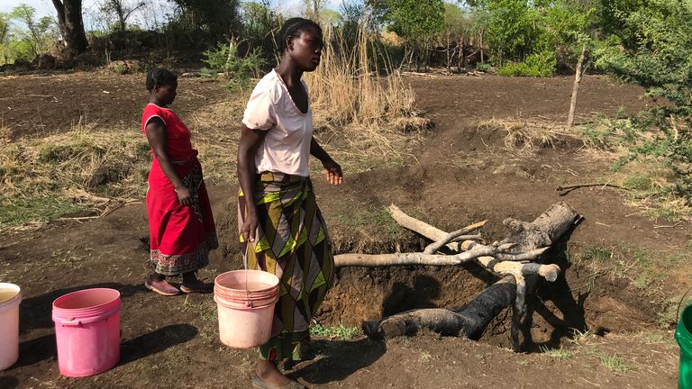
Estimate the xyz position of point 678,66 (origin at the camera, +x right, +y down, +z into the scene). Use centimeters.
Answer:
(270, -105, 434)

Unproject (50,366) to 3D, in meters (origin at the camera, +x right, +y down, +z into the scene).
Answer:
(-1.51, 0.88, 2.71)

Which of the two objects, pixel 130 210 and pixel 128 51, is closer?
pixel 130 210

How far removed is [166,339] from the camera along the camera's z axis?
3.02 meters

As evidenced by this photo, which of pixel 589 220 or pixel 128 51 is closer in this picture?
pixel 589 220

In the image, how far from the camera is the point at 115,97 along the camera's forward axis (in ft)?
29.1

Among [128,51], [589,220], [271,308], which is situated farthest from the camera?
[128,51]

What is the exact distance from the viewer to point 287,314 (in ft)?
8.13

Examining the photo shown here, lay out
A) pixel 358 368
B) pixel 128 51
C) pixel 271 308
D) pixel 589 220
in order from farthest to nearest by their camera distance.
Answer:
pixel 128 51 → pixel 589 220 → pixel 358 368 → pixel 271 308

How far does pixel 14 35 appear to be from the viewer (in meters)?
19.6

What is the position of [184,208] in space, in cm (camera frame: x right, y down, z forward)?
(-101, 9, 332)

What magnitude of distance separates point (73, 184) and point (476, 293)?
4.35 meters

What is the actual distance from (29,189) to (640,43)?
620 cm

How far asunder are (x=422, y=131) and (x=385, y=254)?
354 centimetres

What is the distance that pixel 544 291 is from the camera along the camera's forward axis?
4.55 meters

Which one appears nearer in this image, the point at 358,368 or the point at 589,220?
the point at 358,368

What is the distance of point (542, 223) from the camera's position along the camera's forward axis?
14.2 ft

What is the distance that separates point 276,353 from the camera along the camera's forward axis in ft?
8.25

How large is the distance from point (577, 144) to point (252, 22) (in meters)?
10.6

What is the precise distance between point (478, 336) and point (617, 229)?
1678 mm

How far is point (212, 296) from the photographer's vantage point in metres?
3.56

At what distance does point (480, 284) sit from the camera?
462 centimetres

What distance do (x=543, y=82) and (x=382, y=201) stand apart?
8.37 meters
